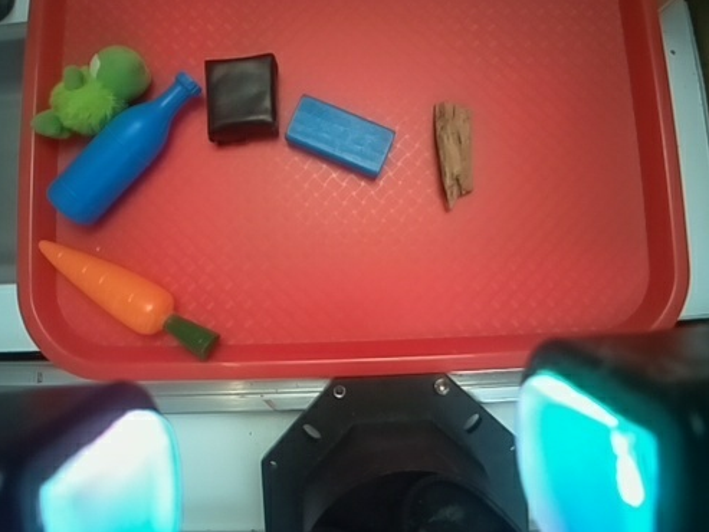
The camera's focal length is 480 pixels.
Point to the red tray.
(347, 308)
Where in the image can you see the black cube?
(240, 97)
